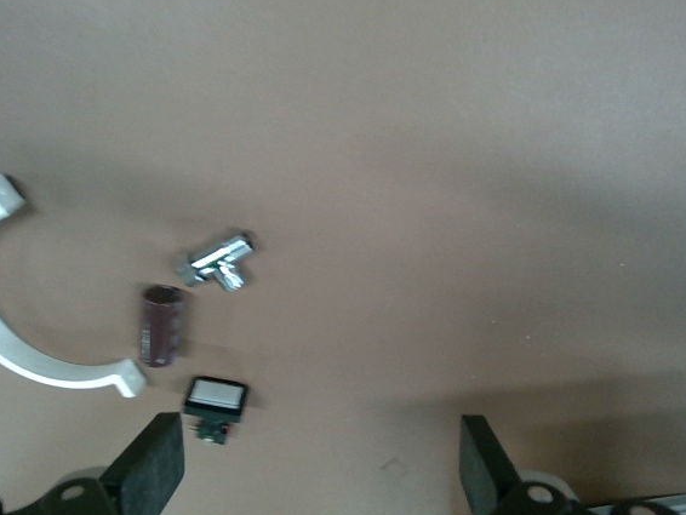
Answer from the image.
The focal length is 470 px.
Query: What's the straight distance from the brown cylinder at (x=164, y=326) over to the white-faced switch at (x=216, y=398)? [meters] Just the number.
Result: 0.077
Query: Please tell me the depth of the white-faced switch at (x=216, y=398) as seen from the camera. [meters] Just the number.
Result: 0.396
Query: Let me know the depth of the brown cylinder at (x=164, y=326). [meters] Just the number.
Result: 0.369
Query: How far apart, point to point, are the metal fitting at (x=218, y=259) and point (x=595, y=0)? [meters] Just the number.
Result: 0.315
